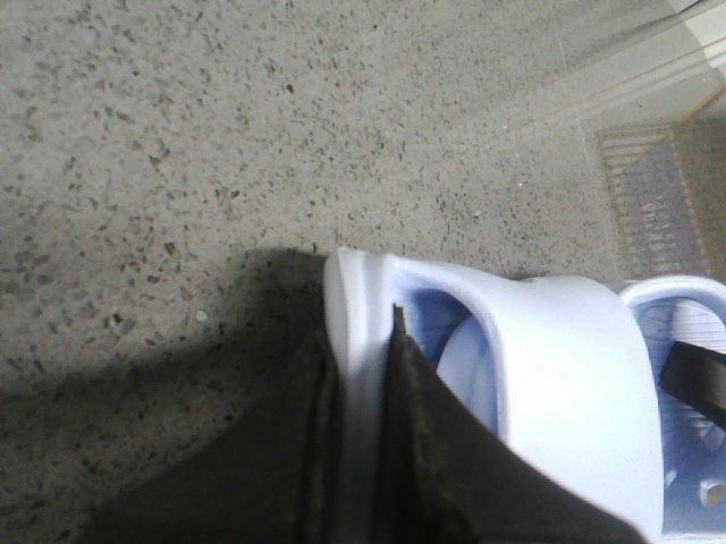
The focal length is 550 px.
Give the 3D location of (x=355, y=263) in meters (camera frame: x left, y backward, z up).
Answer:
(0.002, -0.137, -0.004)

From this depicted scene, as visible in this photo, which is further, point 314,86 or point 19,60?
point 314,86

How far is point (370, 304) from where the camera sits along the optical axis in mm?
127

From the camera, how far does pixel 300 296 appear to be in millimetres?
161

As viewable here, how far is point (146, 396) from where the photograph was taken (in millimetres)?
122

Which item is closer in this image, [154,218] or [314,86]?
[154,218]

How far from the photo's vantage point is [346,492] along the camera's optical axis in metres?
0.112

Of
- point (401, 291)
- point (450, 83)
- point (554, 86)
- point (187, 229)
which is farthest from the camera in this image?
point (554, 86)

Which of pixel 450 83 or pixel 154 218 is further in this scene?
pixel 450 83

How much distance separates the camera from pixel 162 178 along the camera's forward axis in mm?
139

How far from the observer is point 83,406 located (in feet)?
0.370

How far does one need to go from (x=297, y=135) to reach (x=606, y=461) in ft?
0.475

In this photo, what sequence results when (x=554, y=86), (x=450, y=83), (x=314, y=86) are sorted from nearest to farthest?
(x=314, y=86) < (x=450, y=83) < (x=554, y=86)

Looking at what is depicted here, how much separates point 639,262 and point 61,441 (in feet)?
1.264

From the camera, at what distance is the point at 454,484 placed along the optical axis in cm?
6.6

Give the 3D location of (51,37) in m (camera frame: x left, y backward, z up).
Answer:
(0.071, -0.127, 0.047)

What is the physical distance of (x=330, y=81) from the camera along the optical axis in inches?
7.74

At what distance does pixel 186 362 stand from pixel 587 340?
5.03 inches

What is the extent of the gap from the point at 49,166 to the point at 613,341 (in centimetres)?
18.0

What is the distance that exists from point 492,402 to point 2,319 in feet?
0.405

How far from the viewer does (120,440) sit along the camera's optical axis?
0.116m

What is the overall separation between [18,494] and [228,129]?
9.9 cm

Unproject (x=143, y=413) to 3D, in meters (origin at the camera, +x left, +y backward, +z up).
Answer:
(0.048, -0.121, -0.036)
